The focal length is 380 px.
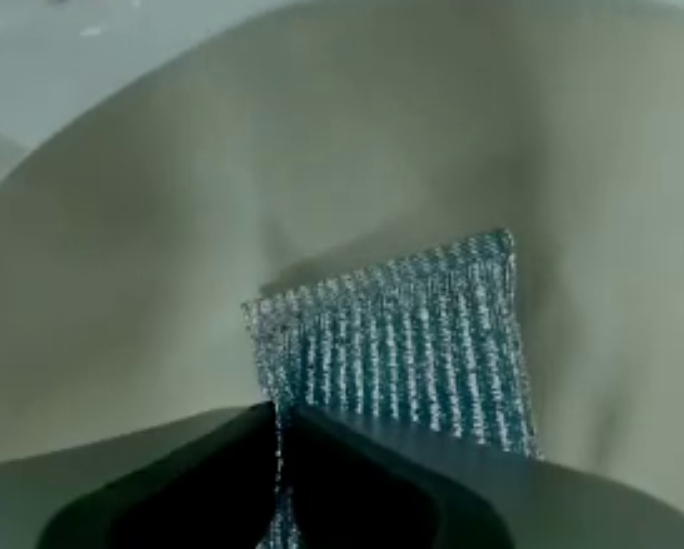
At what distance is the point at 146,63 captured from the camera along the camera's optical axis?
0.421ft

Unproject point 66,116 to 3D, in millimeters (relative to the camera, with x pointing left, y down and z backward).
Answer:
(161, -91, -175)

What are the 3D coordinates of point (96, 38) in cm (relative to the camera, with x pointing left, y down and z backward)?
(10.4, -10.0, -12.2)

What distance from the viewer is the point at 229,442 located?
9.1cm

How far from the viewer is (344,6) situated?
94mm

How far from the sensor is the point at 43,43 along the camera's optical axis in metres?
0.130

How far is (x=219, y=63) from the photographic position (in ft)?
0.384

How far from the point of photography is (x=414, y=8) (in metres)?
0.089

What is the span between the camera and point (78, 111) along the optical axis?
168 mm

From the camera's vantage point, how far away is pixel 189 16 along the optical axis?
0.107 m

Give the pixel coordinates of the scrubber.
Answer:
[404, 357]
